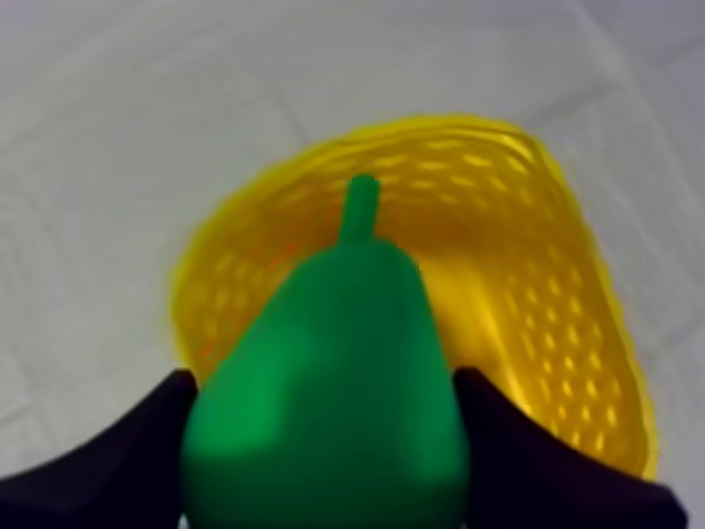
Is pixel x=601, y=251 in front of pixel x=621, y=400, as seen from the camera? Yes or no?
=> no
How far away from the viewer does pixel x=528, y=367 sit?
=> 0.295 metres
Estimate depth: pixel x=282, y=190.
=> 0.227 metres
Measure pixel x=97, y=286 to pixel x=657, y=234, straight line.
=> 0.369 metres
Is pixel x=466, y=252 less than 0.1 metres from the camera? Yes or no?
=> no
